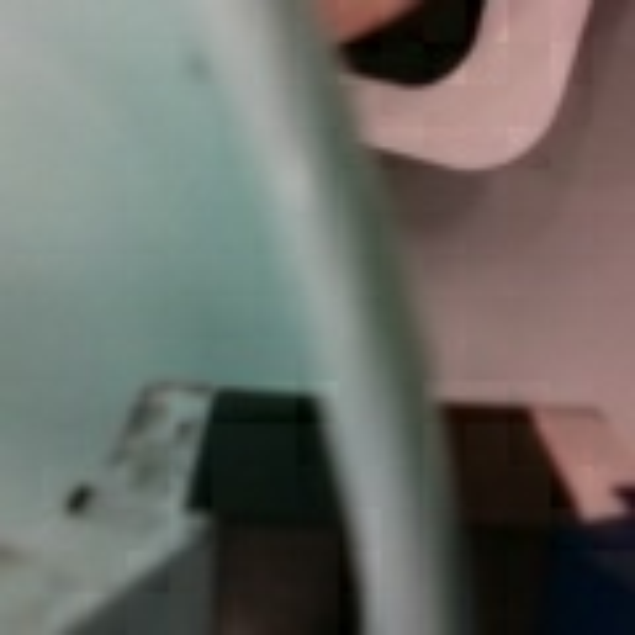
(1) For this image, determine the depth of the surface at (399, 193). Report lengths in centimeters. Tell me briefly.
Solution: The camera is separated from the surface at (399, 193) by 21.9 cm.
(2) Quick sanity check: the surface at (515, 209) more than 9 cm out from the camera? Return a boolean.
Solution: true
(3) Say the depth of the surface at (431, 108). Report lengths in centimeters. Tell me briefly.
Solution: The surface at (431, 108) is at a depth of 17.3 cm.
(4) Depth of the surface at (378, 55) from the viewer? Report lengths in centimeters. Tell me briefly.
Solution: The surface at (378, 55) is at a depth of 17.3 cm.
